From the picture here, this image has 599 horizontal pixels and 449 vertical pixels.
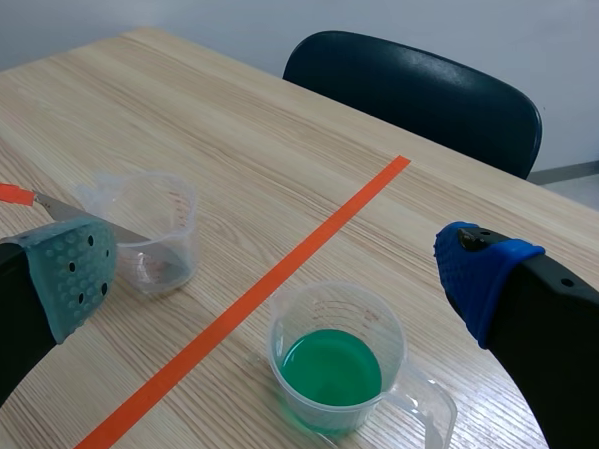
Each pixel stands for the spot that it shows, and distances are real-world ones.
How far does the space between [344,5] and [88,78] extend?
1.909 ft

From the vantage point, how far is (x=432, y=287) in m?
0.394

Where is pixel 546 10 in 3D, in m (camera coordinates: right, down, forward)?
(0.681, -0.591, 1.045)

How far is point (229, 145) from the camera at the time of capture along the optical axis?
0.556 meters

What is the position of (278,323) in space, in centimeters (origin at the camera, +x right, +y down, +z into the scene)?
(-1.5, 7.1, 28.3)

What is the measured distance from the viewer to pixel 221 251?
1.394 ft

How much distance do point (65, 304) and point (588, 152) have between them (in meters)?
1.922

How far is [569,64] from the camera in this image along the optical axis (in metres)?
1.194

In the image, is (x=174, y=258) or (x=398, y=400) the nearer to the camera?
(x=398, y=400)

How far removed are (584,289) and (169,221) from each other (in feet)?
1.327

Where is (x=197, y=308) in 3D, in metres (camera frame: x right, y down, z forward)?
(-0.097, 0.080, 0.376)

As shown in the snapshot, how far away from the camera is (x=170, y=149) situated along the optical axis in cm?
54.8

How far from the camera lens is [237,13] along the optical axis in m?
0.863

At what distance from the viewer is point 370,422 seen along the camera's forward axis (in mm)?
305

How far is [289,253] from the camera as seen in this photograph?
423 mm

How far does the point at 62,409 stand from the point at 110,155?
336 millimetres

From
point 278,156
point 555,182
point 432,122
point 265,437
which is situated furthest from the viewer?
point 555,182

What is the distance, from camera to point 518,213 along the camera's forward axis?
46.9 centimetres

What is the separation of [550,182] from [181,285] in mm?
1722

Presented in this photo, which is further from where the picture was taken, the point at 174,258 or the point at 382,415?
the point at 174,258

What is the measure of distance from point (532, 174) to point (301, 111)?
1.326 meters

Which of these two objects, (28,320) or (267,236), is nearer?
(28,320)

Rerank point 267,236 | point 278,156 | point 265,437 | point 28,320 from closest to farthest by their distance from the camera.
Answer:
1. point 28,320
2. point 265,437
3. point 267,236
4. point 278,156
